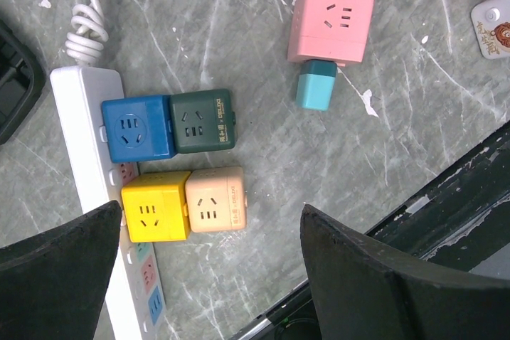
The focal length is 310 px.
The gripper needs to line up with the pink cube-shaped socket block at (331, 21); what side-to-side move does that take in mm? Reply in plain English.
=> For the pink cube-shaped socket block at (331, 21): 98 mm to the right.
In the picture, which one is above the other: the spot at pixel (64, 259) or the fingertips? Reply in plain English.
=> In the picture, the fingertips are above the spot at pixel (64, 259).
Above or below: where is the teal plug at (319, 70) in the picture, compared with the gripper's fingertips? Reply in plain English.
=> The teal plug at (319, 70) appears above the gripper's fingertips in the picture.
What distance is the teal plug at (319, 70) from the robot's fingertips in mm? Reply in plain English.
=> Around 197 mm to the teal plug at (319, 70).
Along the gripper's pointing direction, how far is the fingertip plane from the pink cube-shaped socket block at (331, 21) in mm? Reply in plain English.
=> About 188 mm along the axis.
